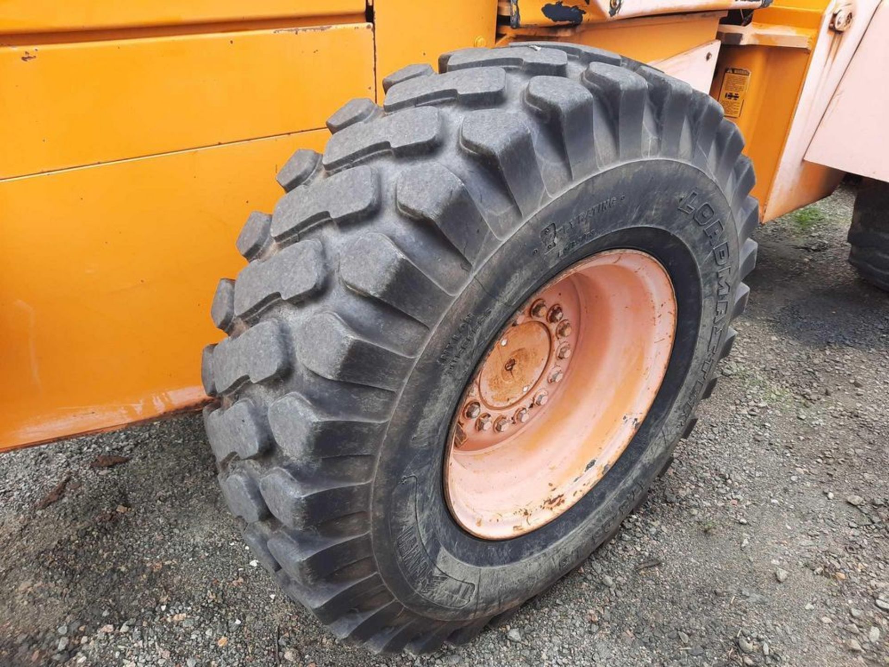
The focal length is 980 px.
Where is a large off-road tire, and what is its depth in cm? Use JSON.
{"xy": [434, 311], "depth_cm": 192.3}
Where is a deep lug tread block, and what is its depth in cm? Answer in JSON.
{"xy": [450, 89], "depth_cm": 202.6}
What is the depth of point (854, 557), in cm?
284.0
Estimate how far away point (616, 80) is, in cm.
205.7
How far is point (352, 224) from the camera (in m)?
1.941
